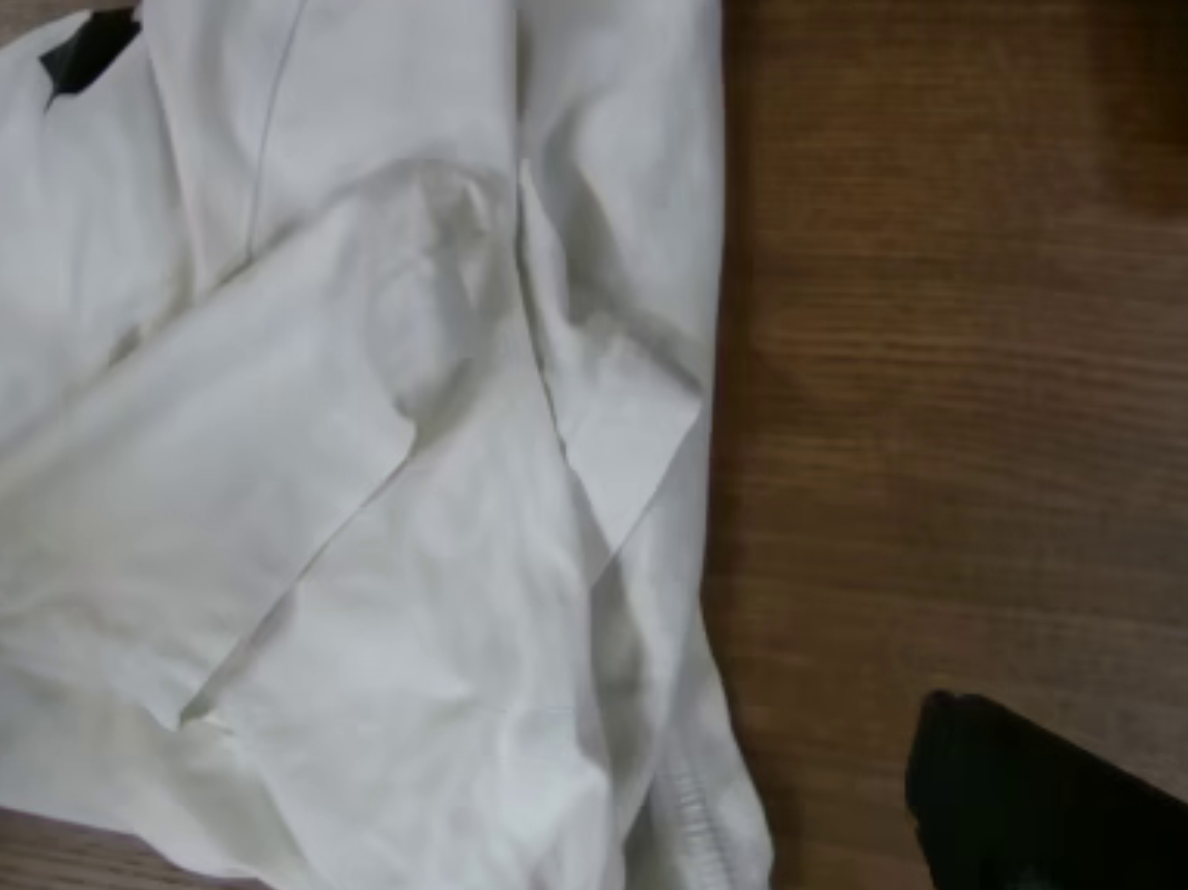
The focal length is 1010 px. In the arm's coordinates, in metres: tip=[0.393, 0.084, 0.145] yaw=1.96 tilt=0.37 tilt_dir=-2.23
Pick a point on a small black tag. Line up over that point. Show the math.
Small black tag: at (88, 48)
Going straight down, the gripper lands at: (561, 464)
Error right in the image ≈ -0.114 m
Error up in the image ≈ 0.093 m
Image right, in the arm's axes = (cos(yaw), sin(yaw)) = (cos(1.96), sin(1.96)) = (-0.379, 0.925)
Image up, in the arm's axes = (-sin(yaw), cos(yaw)) = (-0.925, -0.379)
Move = error right × image right + error up × image up = -0.114 × (-0.379, 0.925) + 0.093 × (-0.925, -0.379) = (-0.043, -0.141) m
Target = tip + move = (0.393, 0.084) + (-0.043, -0.141) = (0.350, -0.057) m
Distance to move = √((-0.043)² + (-0.141)²) = 0.147 m
Lined up before the move (within 0.02 m)? 0.147 ≥ 0.02, so no
